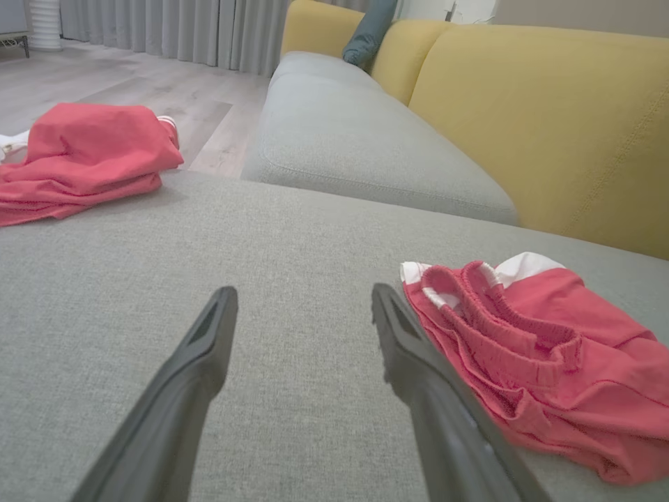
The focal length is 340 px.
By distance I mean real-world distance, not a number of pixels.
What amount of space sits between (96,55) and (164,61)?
0.562 metres

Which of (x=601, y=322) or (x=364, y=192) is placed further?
(x=364, y=192)

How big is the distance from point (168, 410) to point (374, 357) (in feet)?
0.602

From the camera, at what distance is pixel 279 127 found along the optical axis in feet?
2.436

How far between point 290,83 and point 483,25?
68.1 centimetres

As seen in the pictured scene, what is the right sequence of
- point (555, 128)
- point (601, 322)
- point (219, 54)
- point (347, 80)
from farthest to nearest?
point (219, 54), point (347, 80), point (555, 128), point (601, 322)

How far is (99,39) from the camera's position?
10.074 feet

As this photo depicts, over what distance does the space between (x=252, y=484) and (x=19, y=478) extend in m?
0.106

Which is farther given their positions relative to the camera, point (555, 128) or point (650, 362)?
point (555, 128)

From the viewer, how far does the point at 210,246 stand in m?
0.287

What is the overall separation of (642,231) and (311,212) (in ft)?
2.189

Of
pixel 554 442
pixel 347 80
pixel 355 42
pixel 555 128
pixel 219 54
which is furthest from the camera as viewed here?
pixel 219 54

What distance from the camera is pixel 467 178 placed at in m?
0.731

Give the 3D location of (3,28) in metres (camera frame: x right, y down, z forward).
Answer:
(-2.100, -1.432, 1.920)

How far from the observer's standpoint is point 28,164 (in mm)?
296

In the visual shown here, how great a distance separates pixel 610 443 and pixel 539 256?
0.160 meters

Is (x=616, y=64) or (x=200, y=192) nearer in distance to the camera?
(x=200, y=192)

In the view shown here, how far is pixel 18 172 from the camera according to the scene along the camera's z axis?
276mm

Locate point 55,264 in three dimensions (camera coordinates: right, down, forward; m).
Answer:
(-0.209, 0.010, 0.233)

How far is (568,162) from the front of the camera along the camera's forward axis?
684 millimetres

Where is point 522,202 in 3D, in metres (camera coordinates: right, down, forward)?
(0.406, -0.105, 0.776)

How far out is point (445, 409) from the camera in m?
0.066

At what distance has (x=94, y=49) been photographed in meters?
2.893
